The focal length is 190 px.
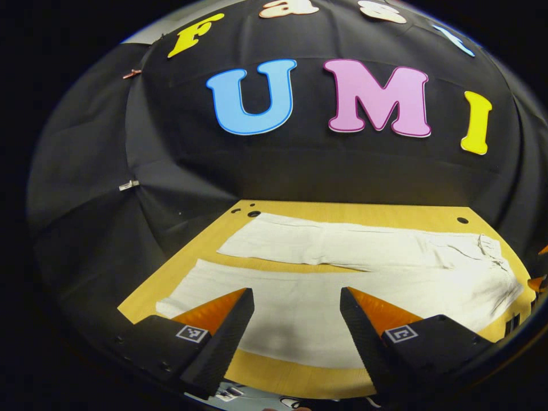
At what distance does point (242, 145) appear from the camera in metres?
0.625

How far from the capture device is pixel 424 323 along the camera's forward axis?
0.179 feet

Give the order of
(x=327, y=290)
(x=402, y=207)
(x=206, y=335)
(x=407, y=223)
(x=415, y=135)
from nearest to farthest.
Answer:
(x=206, y=335) < (x=327, y=290) < (x=415, y=135) < (x=407, y=223) < (x=402, y=207)

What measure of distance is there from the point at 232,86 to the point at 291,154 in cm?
35.4

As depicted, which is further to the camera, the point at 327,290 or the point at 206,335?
the point at 327,290

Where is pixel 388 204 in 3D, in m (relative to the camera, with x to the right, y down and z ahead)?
(0.442, -0.008, 0.610)

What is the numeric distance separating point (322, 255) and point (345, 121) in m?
0.436

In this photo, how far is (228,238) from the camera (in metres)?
0.566

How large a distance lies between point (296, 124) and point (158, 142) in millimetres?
620

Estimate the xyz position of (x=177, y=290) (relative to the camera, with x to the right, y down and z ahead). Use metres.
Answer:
(-0.248, 0.233, 0.361)

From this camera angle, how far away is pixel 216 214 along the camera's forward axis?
0.881 m

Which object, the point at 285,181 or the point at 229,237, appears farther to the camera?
the point at 285,181

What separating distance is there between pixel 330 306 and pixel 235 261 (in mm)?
272

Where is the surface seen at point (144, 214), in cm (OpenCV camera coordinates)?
(-60.5, 4.2, 68.9)

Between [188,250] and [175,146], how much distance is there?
20.20 inches

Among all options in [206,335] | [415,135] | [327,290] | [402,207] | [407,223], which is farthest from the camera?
[402,207]

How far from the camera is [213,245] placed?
53.7cm

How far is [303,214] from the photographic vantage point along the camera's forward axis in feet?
2.183

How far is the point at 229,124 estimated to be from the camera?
571 mm

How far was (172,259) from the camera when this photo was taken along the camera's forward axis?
18.91 inches

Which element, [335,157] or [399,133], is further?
[335,157]

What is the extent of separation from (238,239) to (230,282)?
0.624 feet

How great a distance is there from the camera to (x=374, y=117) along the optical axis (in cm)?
41.8
